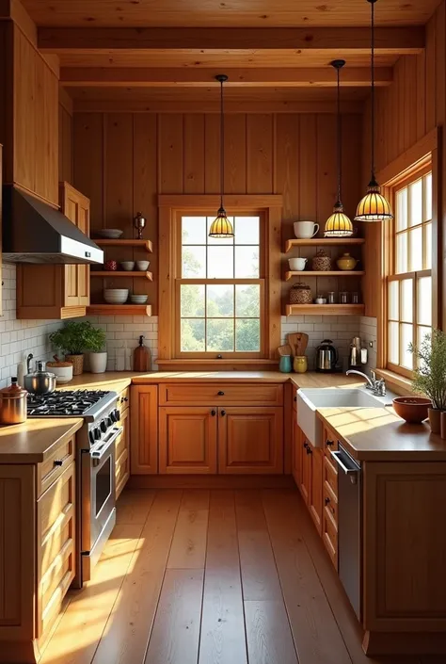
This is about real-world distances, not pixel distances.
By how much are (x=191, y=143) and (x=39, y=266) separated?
1911 millimetres

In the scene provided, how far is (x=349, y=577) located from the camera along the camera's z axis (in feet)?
8.93

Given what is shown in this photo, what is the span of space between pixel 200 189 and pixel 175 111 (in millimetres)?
716

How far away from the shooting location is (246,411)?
4.70m

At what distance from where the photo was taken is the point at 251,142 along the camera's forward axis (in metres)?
5.14

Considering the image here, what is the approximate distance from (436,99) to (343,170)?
1812 millimetres

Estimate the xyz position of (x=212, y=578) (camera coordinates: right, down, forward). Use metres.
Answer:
(-0.06, 1.38, 3.20)

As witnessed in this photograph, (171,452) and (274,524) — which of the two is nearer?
(274,524)

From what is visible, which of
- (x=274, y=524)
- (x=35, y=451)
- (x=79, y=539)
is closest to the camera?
(x=35, y=451)

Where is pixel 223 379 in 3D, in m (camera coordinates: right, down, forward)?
(0.00, 0.38, 4.67)

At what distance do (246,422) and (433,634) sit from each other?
93.5 inches

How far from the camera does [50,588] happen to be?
2643 mm

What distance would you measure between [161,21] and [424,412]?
2841mm

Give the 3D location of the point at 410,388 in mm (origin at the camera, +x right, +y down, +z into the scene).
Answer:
(1194, 359, 3637)

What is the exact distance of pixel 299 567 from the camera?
3.34 metres

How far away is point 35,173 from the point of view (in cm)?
358

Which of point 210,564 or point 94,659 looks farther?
point 210,564

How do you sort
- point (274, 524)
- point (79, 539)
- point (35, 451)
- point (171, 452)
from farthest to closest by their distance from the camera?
point (171, 452)
point (274, 524)
point (79, 539)
point (35, 451)

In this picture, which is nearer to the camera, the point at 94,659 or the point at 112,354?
the point at 94,659

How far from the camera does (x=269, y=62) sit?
407 cm

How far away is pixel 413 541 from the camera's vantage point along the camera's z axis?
2486mm

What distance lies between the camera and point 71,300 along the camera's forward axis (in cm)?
424

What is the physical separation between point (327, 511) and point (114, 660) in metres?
1.41
